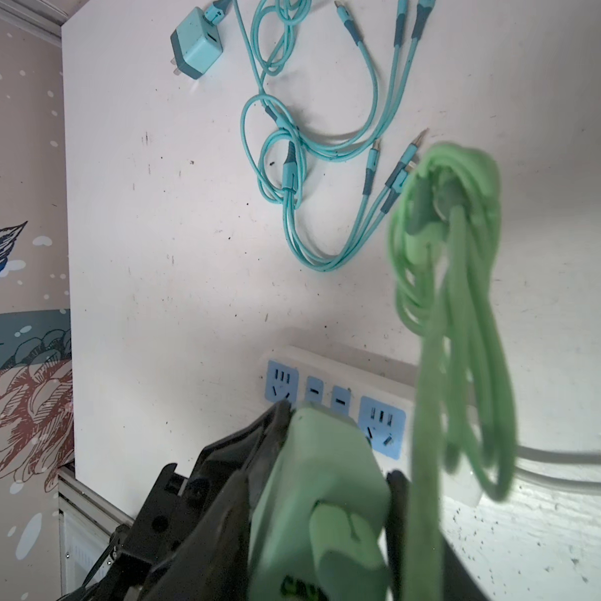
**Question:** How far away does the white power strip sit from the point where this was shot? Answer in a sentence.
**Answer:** Looking through the camera, the white power strip is about 257 mm away.

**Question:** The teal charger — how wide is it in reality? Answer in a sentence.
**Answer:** The width across the teal charger works out to 56 mm.

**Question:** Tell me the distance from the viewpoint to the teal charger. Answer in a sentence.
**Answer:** Looking through the camera, the teal charger is about 336 mm away.

